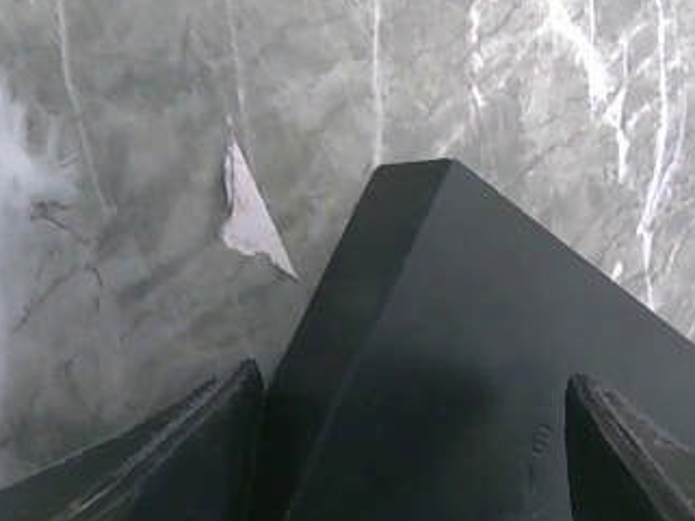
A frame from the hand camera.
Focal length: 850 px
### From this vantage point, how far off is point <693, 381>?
181 millimeters

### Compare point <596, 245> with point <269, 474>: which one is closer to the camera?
Point <269, 474>

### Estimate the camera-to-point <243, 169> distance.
155 millimeters

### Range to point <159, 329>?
148 millimeters

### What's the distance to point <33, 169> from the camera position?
138 millimeters

